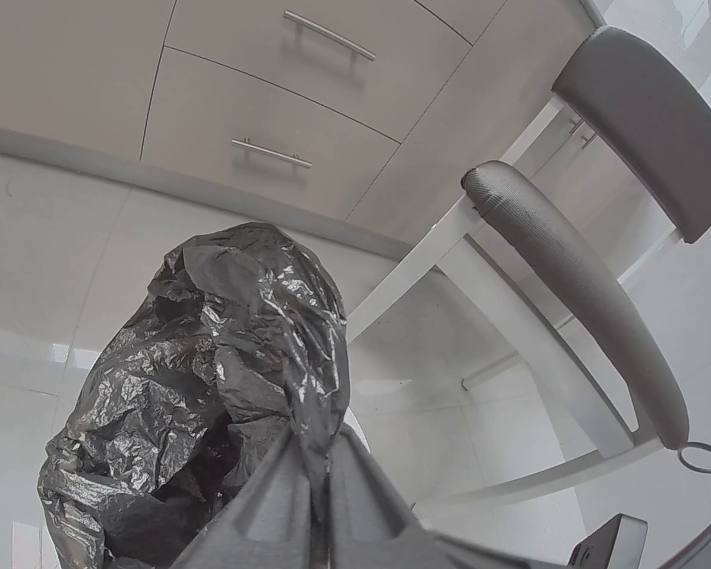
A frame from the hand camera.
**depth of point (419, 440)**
Maybe 23.8 inches.

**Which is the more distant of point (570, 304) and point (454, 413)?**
Point (454, 413) is the farther one.

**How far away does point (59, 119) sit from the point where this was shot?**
Maybe 13.2 inches.

